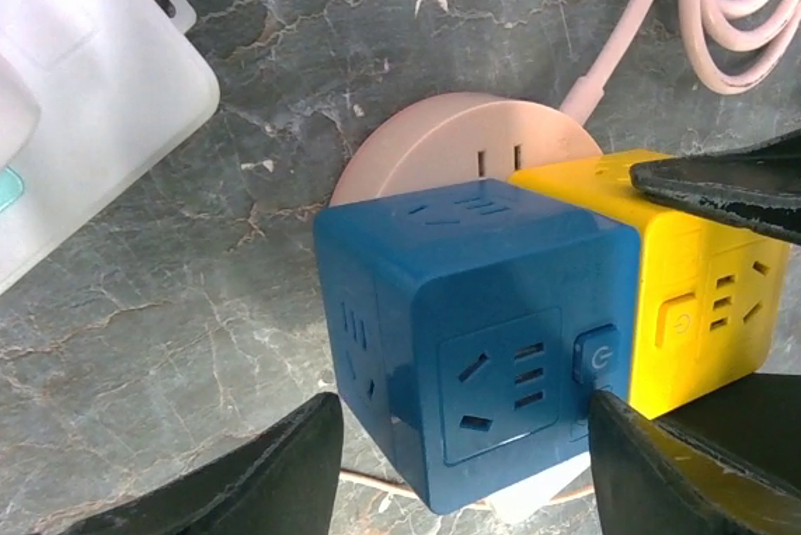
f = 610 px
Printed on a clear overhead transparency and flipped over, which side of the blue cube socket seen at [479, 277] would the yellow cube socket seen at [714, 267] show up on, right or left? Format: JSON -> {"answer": "left"}
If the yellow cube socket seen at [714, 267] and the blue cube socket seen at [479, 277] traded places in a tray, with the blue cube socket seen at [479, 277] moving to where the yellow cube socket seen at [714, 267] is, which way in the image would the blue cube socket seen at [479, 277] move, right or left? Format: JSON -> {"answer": "right"}
